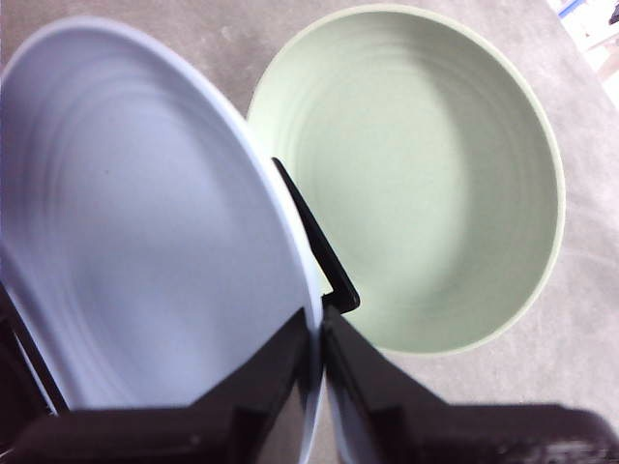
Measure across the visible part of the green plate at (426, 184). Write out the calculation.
True span ≈ 14.4 cm
Opposite edges: (320, 222), (542, 111)
Span in pixels = √((542 − 320)² + (222 − 111)²) = 248 px
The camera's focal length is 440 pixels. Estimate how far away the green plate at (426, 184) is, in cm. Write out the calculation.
Depth = focal length × true span ÷ span in pixels = 440 × 14.4 ÷ 248 = 25.5 cm
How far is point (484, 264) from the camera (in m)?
0.24
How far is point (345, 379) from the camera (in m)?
0.09
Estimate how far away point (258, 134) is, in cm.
27.2
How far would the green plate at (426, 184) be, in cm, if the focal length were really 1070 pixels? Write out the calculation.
Depth = focal length × true span ÷ span in pixels = 1070 × 14.4 ÷ 248 = 62.1 cm
